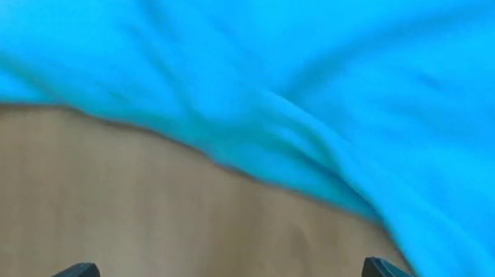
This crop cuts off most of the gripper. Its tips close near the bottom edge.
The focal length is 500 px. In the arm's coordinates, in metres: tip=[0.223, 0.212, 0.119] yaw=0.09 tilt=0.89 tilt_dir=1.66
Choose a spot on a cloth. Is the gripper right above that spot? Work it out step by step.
Cloth: pixel (420, 68)
Where the gripper would land: (239, 251)
Offset right in the image: about 0.091 m
Offset up in the image: about 0.089 m
Image right, in the arm's axes = (cos(yaw), sin(yaw)) = (cos(0.09), sin(0.09)) = (0.996, 0.090)
Image up, in the arm's axes = (-sin(yaw), cos(yaw)) = (-0.090, 0.996)
Move = offset right * image right + offset up * image up = 0.091 * (0.996, 0.090) + 0.089 * (-0.090, 0.996) = (0.083, 0.097) m
New position = tip + move = (0.223, 0.212) + (0.083, 0.097) = (0.306, 0.309) m
Length of the move = sqrt(0.083^2 + 0.097^2) = 0.128 m
Lined up (within 0.02 m)? 0.128 >= 0.02, so no
